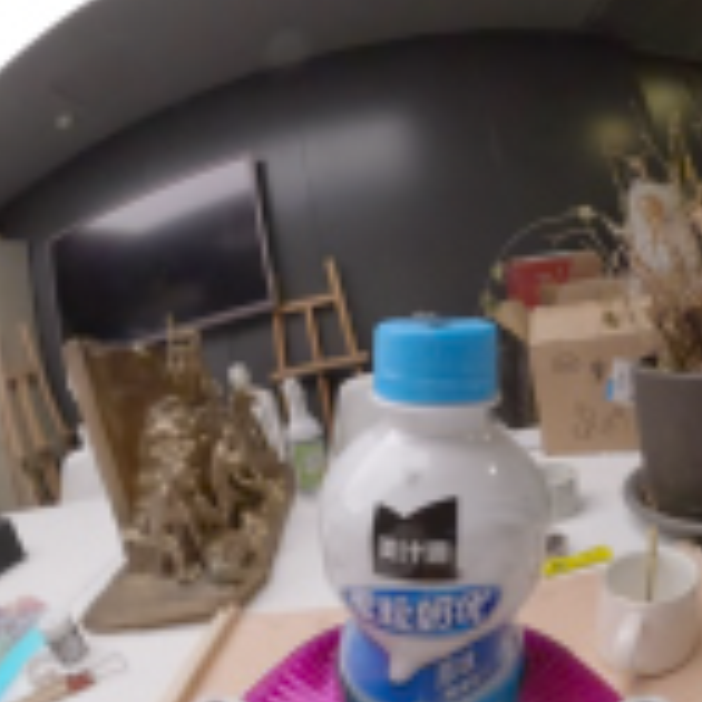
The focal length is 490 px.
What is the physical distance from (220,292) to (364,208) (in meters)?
0.890

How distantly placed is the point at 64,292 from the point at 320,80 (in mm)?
2002

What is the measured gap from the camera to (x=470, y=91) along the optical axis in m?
2.483

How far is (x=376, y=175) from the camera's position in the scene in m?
2.569

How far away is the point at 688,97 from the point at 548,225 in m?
1.692

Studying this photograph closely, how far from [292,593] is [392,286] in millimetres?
2154

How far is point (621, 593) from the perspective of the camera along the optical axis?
1.089ft

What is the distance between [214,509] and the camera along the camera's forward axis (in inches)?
25.64

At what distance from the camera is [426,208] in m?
2.550

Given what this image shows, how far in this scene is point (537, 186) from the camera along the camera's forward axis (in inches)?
97.38

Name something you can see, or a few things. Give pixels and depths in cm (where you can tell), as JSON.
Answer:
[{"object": "clear water bottle", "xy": [431, 520]}, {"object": "wooden stick", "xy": [192, 682], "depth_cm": 38.9}, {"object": "blue cap", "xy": [437, 364], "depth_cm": 9.0}, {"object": "small pale cup", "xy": [660, 604], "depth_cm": 25.9}]

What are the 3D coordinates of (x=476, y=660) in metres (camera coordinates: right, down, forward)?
(0.026, 0.067, 0.088)

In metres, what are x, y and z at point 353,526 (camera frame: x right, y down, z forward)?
(0.000, 0.033, 0.089)

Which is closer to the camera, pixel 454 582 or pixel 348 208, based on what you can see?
pixel 454 582

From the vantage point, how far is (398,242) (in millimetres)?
2578

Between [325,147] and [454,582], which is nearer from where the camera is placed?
[454,582]

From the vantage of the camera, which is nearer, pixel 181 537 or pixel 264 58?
pixel 181 537

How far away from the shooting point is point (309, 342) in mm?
2669
